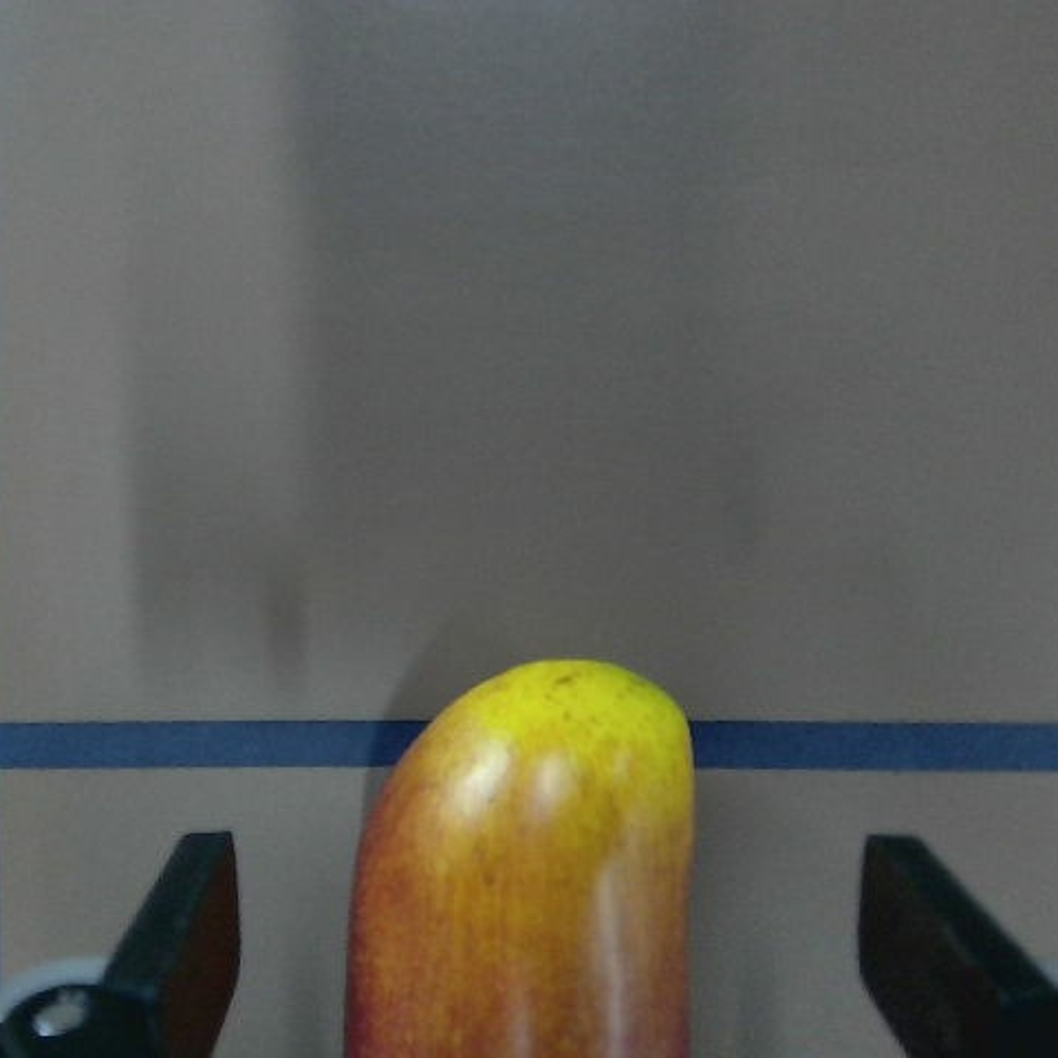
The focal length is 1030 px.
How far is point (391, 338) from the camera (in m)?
0.213
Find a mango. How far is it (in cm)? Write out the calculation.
Location: (521, 880)
Opposite edges: (358, 858), (691, 858)
Apparent size = 691 - 358 = 333 px
Actual size ≈ 6.1 cm
Depth = focal length * actual size / apparent size = 1030 * 6.1 / 333 = 18.9 cm
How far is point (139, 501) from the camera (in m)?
0.217
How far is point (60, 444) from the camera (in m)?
0.216
